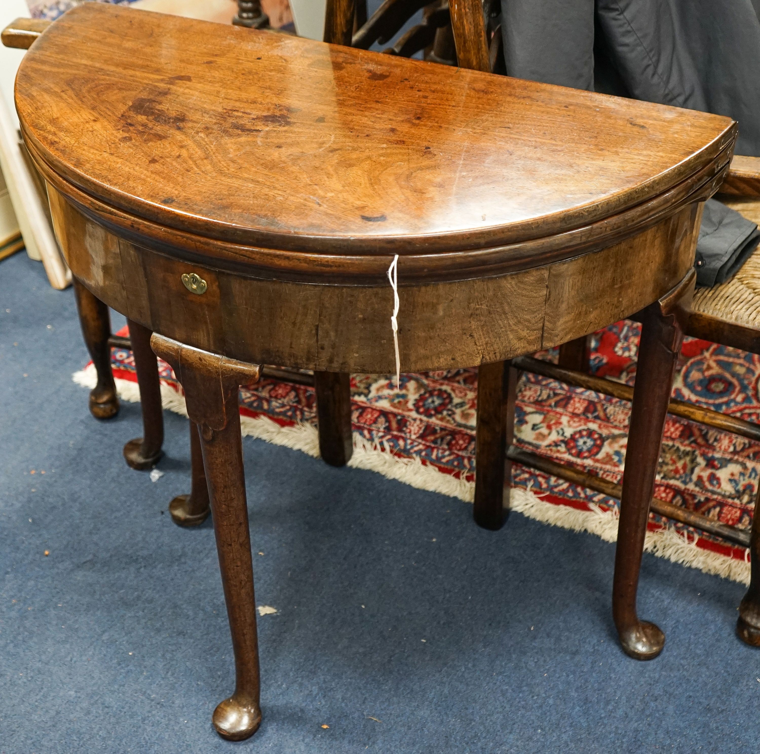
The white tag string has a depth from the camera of 1.32 m.
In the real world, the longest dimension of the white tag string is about 0.13 m.
